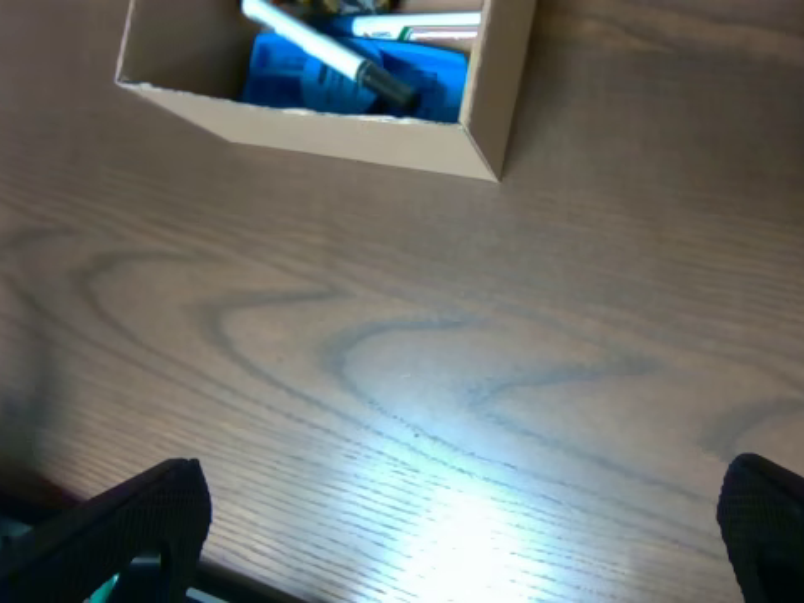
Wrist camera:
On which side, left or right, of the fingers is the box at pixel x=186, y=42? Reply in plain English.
To reach the box at pixel x=186, y=42, the hand has to go left.
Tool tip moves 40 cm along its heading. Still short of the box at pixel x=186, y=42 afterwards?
No.
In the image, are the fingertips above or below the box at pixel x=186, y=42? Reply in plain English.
The fingertips appear below the box at pixel x=186, y=42 in the image.
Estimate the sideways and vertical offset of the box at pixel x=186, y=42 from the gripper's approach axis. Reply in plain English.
The alignment correction needed for the box at pixel x=186, y=42 in the gripper's own frame is 16.1 cm to the left and 7.7 cm up.
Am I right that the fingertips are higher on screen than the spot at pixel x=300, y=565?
Yes.
